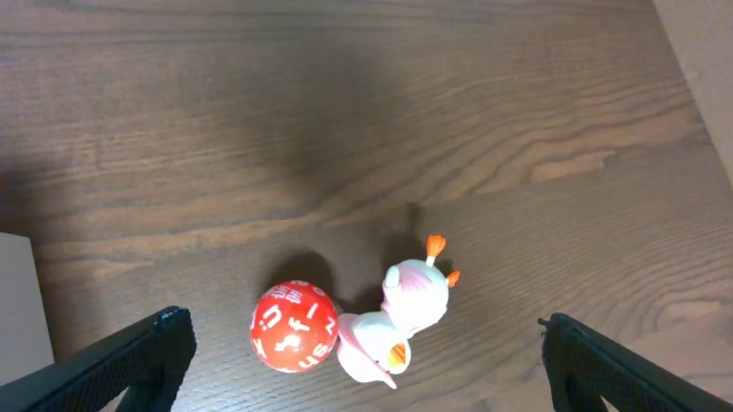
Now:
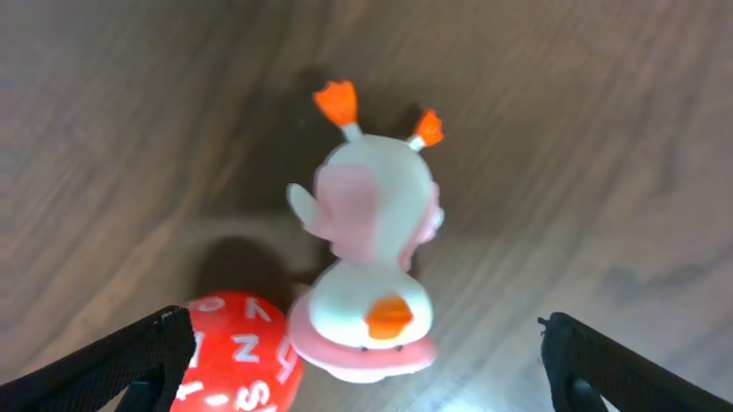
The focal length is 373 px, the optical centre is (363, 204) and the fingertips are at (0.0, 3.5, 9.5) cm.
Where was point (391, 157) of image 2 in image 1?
[437, 282]
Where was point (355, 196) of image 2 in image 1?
[412, 288]
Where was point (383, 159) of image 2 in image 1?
[436, 282]
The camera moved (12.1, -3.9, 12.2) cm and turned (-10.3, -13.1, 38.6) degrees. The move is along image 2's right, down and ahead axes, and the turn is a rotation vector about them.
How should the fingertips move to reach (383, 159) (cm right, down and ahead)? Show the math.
Same point in image 1: (436, 282)
Lens distortion: small
Corrected for the turn = (436, 282) rotated by (10.3, 13.1, -38.6) degrees = (537, 126)
Parallax in x = 537 − 383 = 154 px
Pixels from centre = 537 − 363 = 174 px
Depth = (focal length × move right − pixels from centre × move ahead) / parallax = (373 × 12.1 − 174 × 12.2) / 154 = (4513.3 − 2122.8) / 154 = 2390.5 / 154 = 15.5 cm
Right of the camera = (x − centre x) × depth / focal length = (383 − 363) × 15.5 / 373 = 0.8 cm
Down from the camera = (y − centre y) × depth / focal length = (159 − 204) × 15.5 / 373 = -1.9 cm
From the fingertips = (right, down, depth) − fingertips = (0.8, -1.9, 15.5) − (0.0, 3.5, 9.5) = (0.8, -5.4, 6.0) cm
Between the fingers? no
